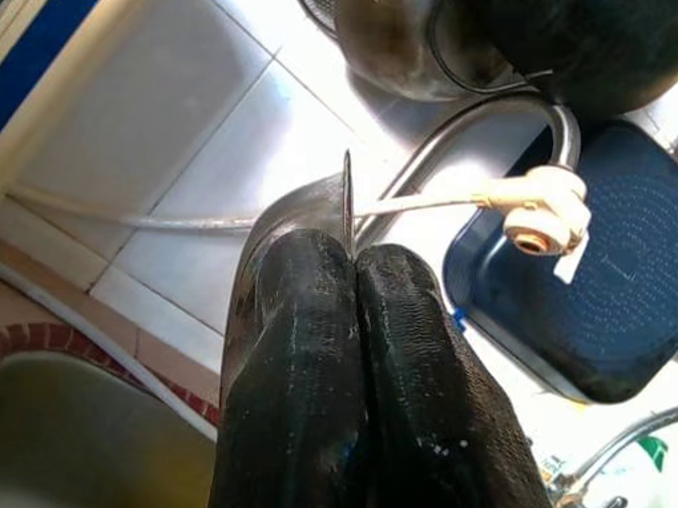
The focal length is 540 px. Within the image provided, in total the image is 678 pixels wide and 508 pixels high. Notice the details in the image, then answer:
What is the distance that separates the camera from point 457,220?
595 mm

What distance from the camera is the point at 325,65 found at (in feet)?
1.612

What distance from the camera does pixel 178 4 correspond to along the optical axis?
43.6 cm

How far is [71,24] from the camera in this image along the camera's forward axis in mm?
265

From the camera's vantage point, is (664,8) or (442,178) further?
(442,178)

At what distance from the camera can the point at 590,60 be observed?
380mm

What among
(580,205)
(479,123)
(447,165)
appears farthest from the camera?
(447,165)

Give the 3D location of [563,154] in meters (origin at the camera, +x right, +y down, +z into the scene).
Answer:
(0.158, -0.071, 0.387)

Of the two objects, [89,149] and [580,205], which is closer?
[580,205]

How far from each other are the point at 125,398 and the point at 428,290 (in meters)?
0.406

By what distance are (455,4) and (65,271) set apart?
0.393m

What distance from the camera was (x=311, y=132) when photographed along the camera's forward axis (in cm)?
50.5

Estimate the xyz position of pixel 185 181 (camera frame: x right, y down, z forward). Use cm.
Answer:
(-14.2, -6.6, 47.9)

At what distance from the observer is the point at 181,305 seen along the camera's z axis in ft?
1.684

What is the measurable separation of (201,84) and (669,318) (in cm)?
53.3

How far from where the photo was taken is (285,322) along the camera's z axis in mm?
67

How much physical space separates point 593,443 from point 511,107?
442mm

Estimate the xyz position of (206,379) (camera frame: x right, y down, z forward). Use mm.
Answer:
(-130, 123, 516)

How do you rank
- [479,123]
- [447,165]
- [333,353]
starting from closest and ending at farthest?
[333,353]
[479,123]
[447,165]

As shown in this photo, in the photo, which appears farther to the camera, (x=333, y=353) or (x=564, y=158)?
(x=564, y=158)

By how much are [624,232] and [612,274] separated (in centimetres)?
4.6

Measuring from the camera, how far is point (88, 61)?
0.914ft

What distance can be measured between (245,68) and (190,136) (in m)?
0.078
